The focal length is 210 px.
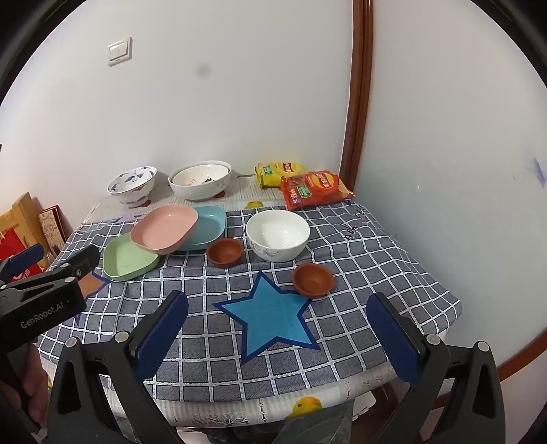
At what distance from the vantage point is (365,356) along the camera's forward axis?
25.1 centimetres

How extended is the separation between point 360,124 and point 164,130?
0.676 metres

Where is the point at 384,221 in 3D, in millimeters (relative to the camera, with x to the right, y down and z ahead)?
(357, -38, 645)

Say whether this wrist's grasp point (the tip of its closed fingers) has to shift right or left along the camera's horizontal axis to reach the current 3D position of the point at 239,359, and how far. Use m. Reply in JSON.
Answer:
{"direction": "left", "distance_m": 0.056}

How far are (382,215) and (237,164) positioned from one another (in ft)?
1.746

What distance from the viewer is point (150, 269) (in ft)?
1.164

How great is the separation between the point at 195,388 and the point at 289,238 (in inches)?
12.99

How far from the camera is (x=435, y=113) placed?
343 mm

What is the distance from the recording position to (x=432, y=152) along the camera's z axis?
0.391 meters

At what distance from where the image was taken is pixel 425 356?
5.7 cm

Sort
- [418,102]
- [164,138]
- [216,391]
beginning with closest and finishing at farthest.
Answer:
[216,391] → [418,102] → [164,138]

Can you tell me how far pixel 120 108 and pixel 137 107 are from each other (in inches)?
2.74

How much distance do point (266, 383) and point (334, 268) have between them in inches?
9.67

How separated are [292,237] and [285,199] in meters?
0.151

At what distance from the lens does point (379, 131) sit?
577 millimetres

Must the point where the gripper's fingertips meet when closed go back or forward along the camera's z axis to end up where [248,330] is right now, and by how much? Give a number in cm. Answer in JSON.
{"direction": "forward", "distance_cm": 16.5}

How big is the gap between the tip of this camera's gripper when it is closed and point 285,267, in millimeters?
271

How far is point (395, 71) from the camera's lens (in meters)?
0.414

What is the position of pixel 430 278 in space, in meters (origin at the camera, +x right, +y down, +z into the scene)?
(0.367, 0.110, 0.400)

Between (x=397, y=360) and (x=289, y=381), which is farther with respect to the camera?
(x=289, y=381)

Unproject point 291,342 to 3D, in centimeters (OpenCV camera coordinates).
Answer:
(2.0, 16.2, 28.1)

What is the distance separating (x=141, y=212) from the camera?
0.525m

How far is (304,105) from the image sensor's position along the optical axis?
0.622m

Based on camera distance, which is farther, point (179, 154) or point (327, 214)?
point (179, 154)

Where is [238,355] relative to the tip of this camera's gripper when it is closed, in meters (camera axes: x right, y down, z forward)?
(-0.058, 0.139, 0.132)

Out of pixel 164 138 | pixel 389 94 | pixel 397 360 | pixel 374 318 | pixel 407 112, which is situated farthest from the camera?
pixel 164 138
